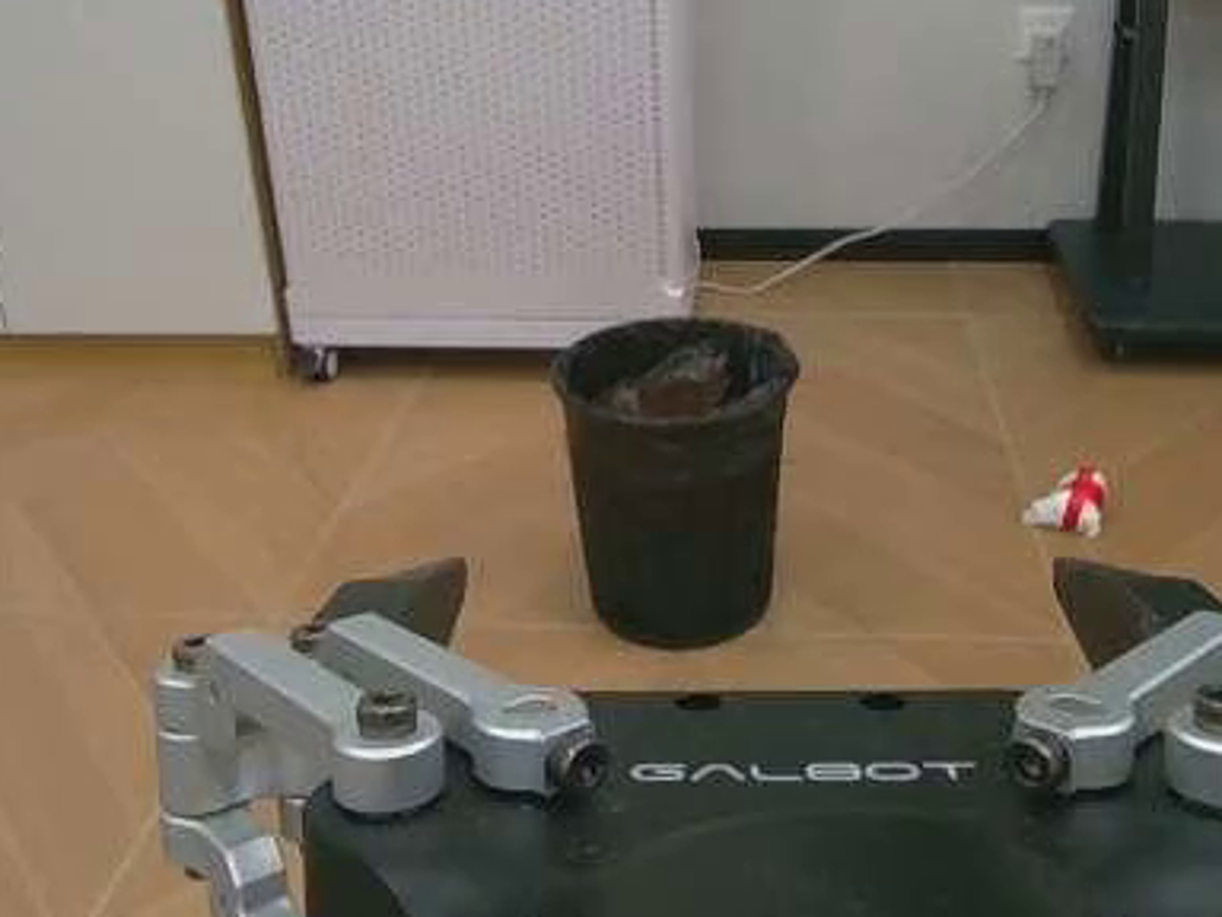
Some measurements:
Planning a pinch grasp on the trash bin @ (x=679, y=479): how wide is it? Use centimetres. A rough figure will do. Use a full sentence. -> The breadth of the trash bin @ (x=679, y=479) is about 19 cm.
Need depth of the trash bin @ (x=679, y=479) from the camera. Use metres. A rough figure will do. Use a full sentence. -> Along the camera's viewing axis, the trash bin @ (x=679, y=479) is 1.13 m out.
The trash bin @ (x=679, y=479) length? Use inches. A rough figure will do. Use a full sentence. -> The true length of the trash bin @ (x=679, y=479), not its pixel size, is 13 in.
